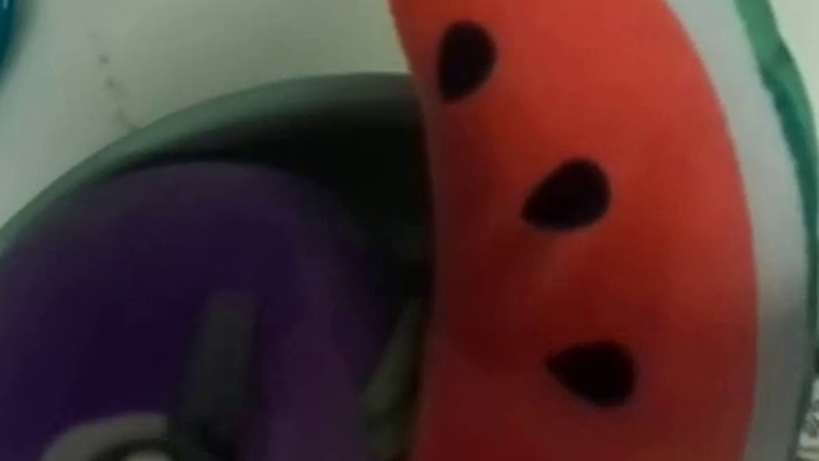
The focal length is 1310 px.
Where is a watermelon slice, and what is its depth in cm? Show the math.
Location: (616, 116)
Opposite edges: (436, 204), (818, 192)
Span in the image = sqrt((818 - 436)^2 + (204 - 192)^2) = 382 px
Actual span ≈ 4.5 cm
Depth = focal length * actual span / span in the image = 1310 * 4.5 / 382 = 15.4 cm
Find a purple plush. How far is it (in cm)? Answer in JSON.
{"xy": [189, 232], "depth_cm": 17.6}
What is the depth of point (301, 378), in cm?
16.5
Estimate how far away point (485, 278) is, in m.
0.16
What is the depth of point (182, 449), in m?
0.12
